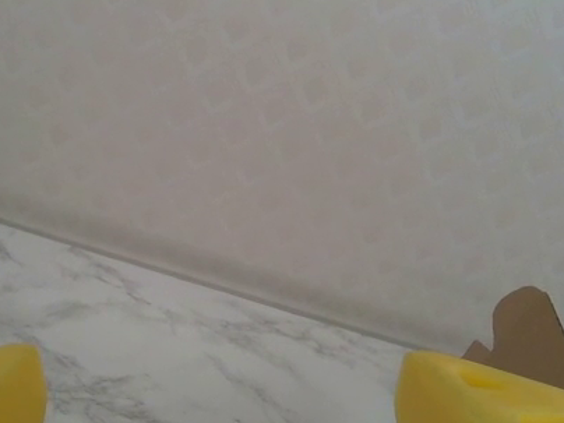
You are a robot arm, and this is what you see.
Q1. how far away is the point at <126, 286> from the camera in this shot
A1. 0.609 meters

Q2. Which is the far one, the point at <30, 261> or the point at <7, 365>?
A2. the point at <30, 261>

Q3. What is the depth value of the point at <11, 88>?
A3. 0.573 meters

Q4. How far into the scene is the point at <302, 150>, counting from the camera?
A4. 0.608 meters

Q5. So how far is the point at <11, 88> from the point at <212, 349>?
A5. 0.362 meters

